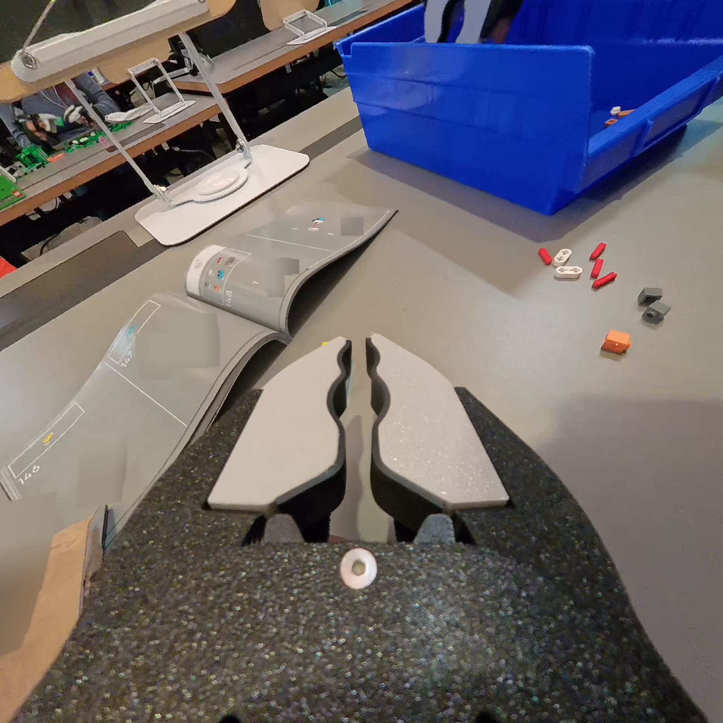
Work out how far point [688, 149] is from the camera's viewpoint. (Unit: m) around 0.259 metres
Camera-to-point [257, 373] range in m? around 0.219 metres
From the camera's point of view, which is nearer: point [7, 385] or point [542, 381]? point [542, 381]
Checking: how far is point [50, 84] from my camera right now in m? around 0.307 metres
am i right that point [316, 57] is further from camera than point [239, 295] yes
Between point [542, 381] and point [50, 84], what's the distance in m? around 0.527 metres
